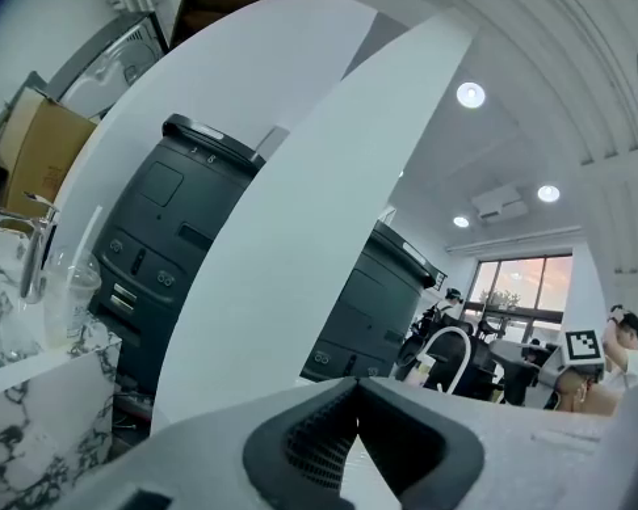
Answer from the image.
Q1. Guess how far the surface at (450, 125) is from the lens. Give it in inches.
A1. Roughly 141.5 in.

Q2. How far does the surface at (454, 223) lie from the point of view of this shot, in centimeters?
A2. The surface at (454, 223) sits about 558.4 cm away.

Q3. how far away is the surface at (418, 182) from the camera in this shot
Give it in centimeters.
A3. Roughly 541.2 cm.

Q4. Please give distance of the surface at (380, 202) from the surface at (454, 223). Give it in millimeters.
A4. About 6858 mm.

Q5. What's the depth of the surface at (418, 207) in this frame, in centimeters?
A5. The depth is 595.7 cm.

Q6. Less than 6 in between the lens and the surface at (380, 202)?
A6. No.

